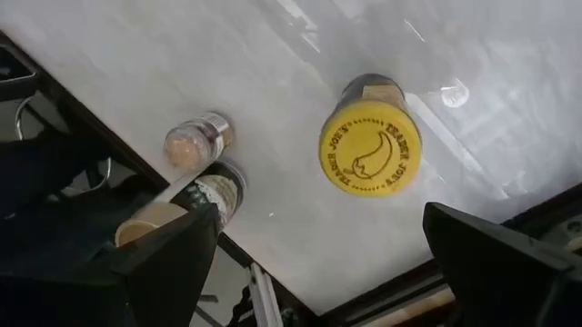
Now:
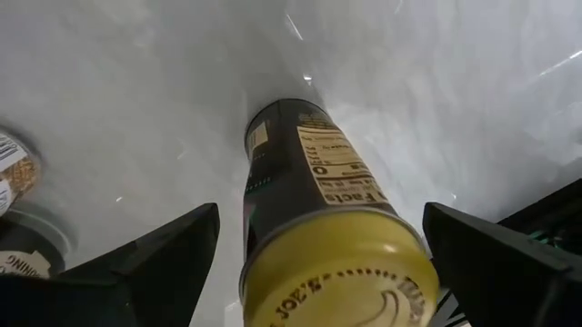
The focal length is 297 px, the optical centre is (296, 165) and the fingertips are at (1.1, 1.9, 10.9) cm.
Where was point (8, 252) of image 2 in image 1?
[222, 175]
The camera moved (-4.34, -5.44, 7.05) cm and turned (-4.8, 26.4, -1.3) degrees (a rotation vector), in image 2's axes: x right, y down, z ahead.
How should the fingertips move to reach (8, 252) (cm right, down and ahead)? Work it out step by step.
Match in image 1: (222, 175)
Lens distortion: small
With the camera's turn undone = (222, 175) rotated by (4.8, -26.4, 1.3) degrees = (43, 145)
Parallax in y = 145 - 252 = -107 px
Pixels from centre = 145 - 165 = -20 px
Depth = (focal length * move down - pixels from centre * move ahead) / parallax = (297 * (-5.44) - (-20) * 7.05) / (-107) = (-1615.68 - (-141)) / (-107) = -1474.68 / (-107) = 13.8 cm
Right of the camera ≈ -13.6 cm
Down from the camera ≈ 4.1 cm
From the fingertips = (right, down, depth) - fingertips = (-13.6, 4.1, 13.8) - (1.1, 1.9, 10.9) = (-14.7, 2.2, 2.9) cm
Would the fingertips close on that exact spot? no
